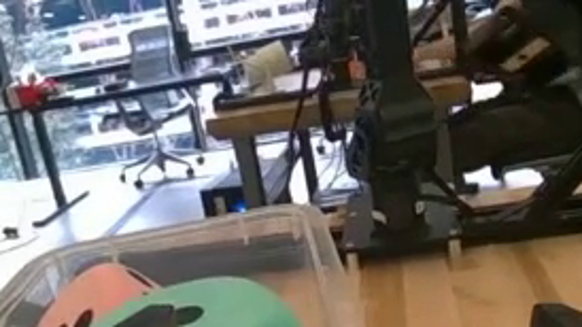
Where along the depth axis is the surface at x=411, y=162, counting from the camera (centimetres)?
The camera is 71.9 centimetres from the surface at x=411, y=162.

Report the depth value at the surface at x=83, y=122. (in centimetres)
It's roughly 453.0 centimetres from the lens.

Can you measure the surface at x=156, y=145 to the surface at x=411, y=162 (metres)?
3.872 metres

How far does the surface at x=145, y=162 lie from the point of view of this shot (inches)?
The depth is 178.6 inches.

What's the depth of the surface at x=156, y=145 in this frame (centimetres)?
Roughly 446.0 centimetres from the viewpoint.

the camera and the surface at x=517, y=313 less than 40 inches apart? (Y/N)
Y.

